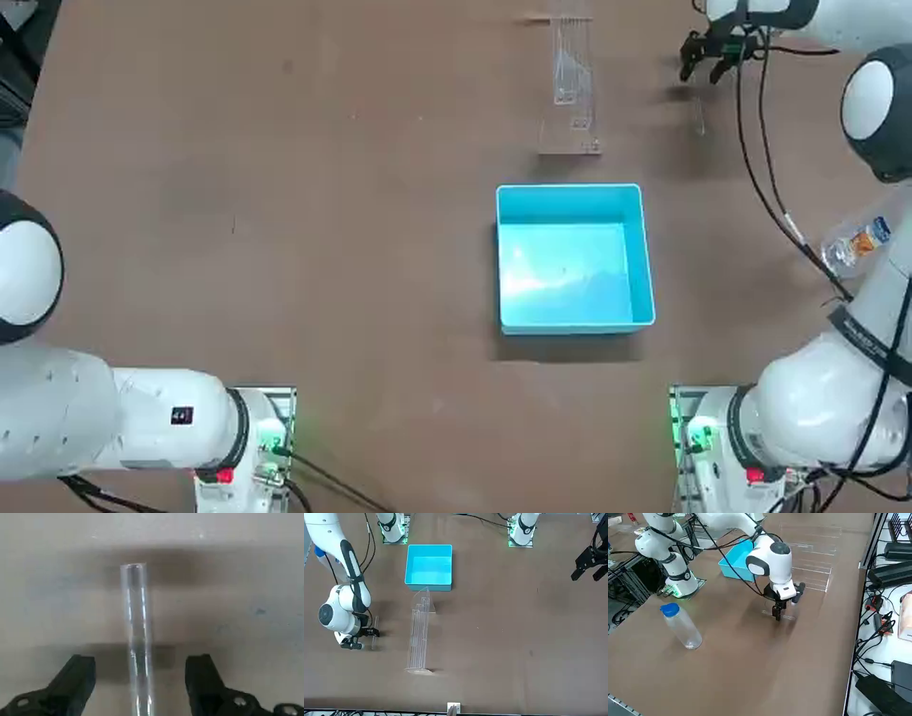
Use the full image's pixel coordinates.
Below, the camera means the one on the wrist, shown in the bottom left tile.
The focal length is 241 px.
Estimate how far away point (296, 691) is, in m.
0.186
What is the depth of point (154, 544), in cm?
17.0
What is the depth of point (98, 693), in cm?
19.1
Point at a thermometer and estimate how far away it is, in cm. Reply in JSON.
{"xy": [138, 642], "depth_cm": 18.2}
